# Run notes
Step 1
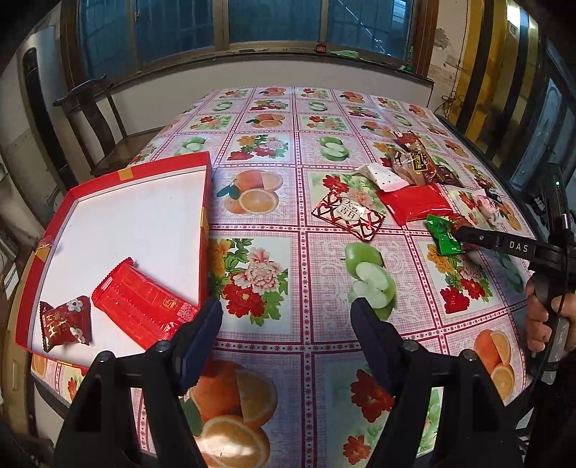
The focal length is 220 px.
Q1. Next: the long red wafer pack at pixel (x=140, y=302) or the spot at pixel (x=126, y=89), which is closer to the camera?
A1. That's the long red wafer pack at pixel (x=140, y=302).

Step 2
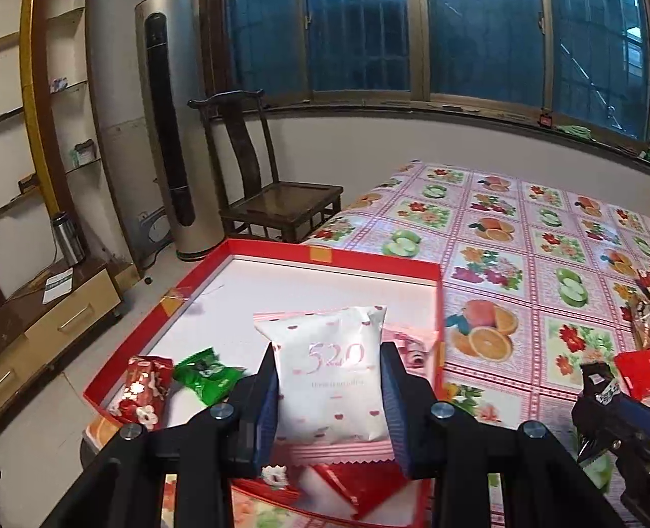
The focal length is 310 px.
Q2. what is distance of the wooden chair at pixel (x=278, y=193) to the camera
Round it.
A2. Around 147cm.

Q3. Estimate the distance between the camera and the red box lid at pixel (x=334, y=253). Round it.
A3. Approximately 35cm.

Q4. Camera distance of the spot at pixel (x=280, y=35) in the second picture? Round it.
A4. It's about 150cm away.

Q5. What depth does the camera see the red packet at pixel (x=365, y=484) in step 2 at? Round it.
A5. Approximately 15cm.

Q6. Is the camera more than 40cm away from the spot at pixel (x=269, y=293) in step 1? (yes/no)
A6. no

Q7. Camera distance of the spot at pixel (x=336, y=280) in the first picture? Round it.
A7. Looks like 19cm.

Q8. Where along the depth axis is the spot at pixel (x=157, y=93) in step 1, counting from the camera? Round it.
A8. Roughly 104cm.

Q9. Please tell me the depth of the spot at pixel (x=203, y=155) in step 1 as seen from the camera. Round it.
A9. 26cm or so.

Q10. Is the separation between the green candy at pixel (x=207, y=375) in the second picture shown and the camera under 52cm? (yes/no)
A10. yes

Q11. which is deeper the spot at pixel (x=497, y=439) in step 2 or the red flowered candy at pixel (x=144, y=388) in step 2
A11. The red flowered candy at pixel (x=144, y=388) in step 2, I'd say.

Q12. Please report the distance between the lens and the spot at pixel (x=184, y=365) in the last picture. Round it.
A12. Roughly 23cm from the viewpoint.

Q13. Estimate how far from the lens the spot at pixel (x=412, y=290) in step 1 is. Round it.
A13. Close to 19cm.

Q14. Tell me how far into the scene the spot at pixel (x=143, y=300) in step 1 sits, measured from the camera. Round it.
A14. Around 15cm.

